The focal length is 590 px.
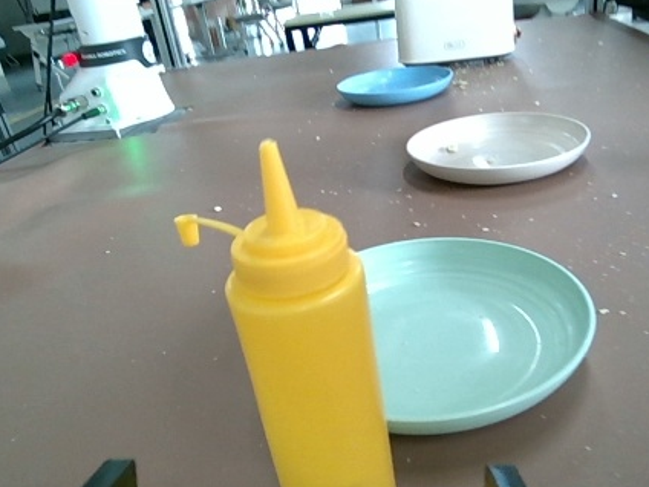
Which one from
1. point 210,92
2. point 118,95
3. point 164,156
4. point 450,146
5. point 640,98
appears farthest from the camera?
point 210,92

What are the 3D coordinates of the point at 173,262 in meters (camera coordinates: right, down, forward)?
(-0.138, 0.018, 0.554)

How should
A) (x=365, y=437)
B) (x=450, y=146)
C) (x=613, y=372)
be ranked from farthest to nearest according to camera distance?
(x=450, y=146) > (x=613, y=372) > (x=365, y=437)

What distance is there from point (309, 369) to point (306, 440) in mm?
32

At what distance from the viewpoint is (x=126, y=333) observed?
0.45m

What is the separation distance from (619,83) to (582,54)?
0.868 feet

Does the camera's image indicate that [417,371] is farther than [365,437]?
Yes

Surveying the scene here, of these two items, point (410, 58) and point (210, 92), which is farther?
point (210, 92)

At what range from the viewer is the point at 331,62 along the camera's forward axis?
144.9 cm

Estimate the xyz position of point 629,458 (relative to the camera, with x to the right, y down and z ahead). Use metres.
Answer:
(0.145, 0.103, 0.270)

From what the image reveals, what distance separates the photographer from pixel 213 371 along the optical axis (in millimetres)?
392

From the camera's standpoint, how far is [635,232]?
464mm

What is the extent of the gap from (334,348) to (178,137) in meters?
0.86

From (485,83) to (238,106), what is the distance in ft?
1.51

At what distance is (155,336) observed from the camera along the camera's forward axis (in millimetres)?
444

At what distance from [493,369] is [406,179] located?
34.2 cm

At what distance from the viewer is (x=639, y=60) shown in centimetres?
100.3

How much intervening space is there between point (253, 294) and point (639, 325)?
0.28 meters

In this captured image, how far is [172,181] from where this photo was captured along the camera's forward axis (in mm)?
780

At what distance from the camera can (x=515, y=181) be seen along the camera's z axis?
58.2cm

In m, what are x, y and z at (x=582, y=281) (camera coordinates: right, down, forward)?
(0.185, 0.027, 0.415)

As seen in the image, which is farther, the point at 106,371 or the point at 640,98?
the point at 640,98

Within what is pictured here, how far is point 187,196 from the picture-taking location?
28.08 inches
